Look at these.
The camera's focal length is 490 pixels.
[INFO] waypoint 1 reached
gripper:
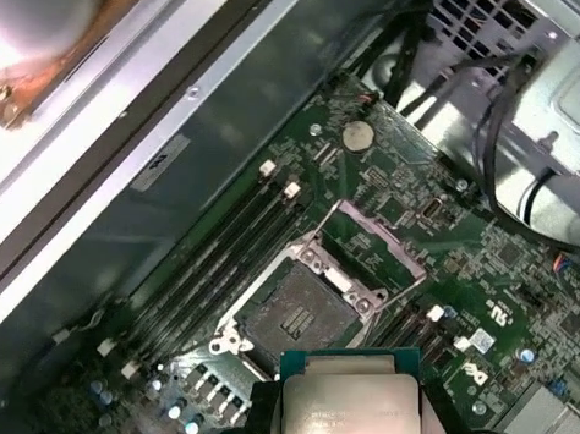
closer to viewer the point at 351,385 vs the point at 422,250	point at 351,385
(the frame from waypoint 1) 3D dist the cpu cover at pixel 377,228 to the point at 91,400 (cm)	21
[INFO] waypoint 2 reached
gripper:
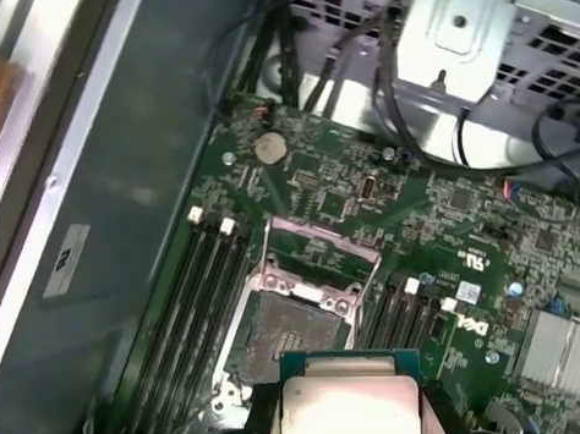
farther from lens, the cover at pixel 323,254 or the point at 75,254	cover at pixel 323,254
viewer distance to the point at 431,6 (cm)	22
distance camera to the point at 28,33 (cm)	35
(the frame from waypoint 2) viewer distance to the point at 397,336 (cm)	29
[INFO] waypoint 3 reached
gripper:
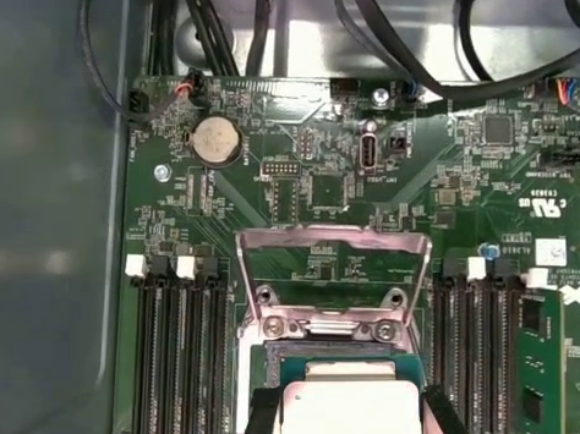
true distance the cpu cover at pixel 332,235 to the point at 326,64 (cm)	8
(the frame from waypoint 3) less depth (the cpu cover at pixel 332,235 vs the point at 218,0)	cpu cover at pixel 332,235
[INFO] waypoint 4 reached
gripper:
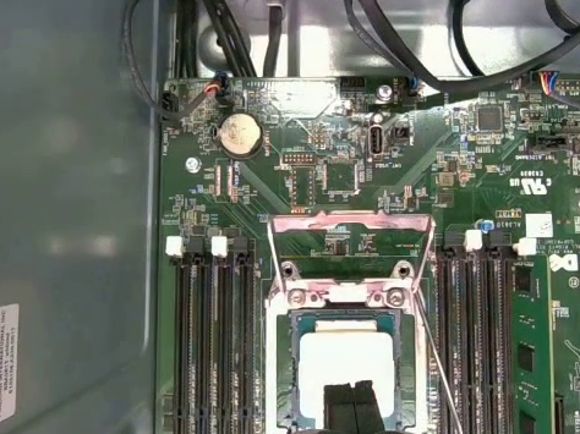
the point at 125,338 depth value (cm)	21
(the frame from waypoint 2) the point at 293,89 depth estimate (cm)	32
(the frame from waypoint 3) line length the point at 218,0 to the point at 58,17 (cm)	9
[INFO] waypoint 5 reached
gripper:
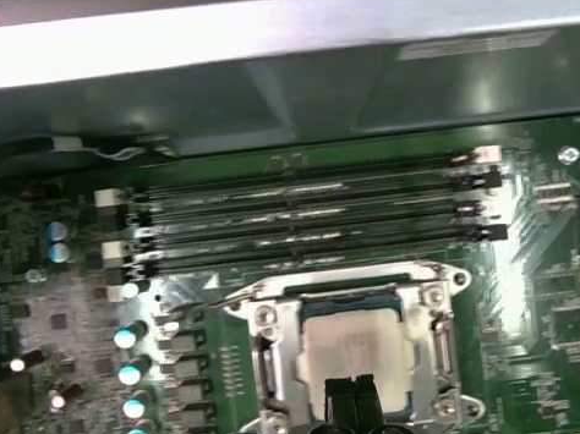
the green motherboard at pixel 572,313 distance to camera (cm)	20
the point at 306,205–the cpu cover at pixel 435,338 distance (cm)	8
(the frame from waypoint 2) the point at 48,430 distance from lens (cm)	24
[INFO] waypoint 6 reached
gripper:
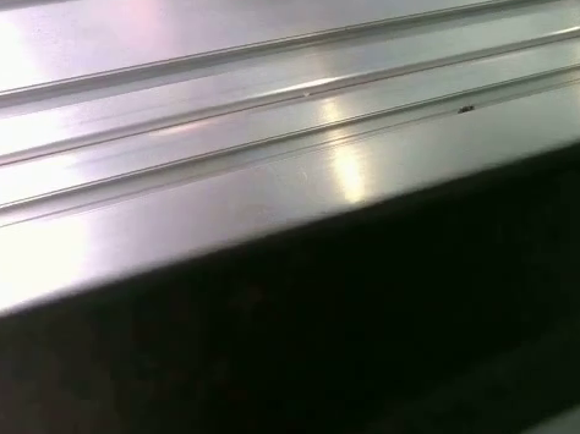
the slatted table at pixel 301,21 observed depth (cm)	21
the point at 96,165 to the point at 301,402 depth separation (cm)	5
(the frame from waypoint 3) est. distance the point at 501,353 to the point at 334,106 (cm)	13
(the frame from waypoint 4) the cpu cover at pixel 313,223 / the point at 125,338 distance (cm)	10
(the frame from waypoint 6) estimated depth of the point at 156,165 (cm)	19
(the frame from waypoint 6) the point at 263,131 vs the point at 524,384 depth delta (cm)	5
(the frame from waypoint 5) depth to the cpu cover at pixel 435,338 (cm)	20
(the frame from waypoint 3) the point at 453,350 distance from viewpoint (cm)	20
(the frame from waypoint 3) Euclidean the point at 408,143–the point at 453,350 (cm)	9
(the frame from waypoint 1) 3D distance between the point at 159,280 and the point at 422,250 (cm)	17
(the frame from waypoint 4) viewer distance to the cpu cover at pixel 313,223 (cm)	23
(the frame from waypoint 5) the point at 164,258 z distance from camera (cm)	20
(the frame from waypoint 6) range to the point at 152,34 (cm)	19
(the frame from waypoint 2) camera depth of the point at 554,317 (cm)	28
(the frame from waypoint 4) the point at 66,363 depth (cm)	16
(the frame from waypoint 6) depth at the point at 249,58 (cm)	20
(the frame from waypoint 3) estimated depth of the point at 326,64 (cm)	23
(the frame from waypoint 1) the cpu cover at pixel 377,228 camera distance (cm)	31
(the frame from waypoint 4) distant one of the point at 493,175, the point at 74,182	point at 493,175
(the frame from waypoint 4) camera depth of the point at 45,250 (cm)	15
